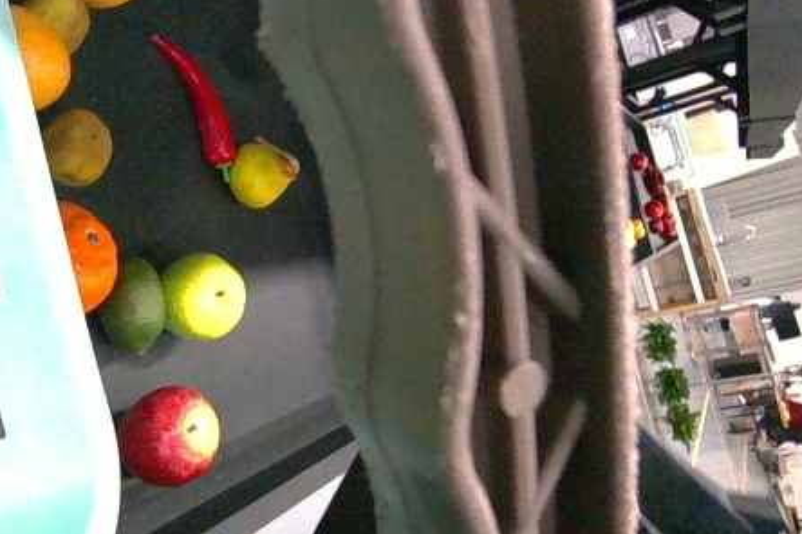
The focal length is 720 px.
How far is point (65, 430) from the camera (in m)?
0.226
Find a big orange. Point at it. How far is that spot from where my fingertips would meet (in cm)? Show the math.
Where the fingertips would meet: pixel (436, 404), depth ≈ 10.2 cm
Big orange: pixel (42, 47), depth ≈ 51.4 cm
Ahead = object depth - fingertip depth = 51.4 - 10.2 = 41.2 cm
Right of the fingertips ≈ -24.6 cm
Down from the fingertips ≈ -16.9 cm
Straight-line distance = sqrt(ahead^2 + right^2 + down^2) = sqrt(41.2^2 + (-24.6)^2 + (-16.9)^2) = 50.9 cm
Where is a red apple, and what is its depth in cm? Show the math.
Pixel: (170, 433)
Opposite edges: (168, 386), (168, 486)
Apparent size = 486 - 386 = 100 px
True size ≈ 7.5 cm
Distance = focal length * true size / apparent size = 720 * 7.5 / 100 = 54.0 cm
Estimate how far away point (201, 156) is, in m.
0.740
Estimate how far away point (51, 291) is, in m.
0.214
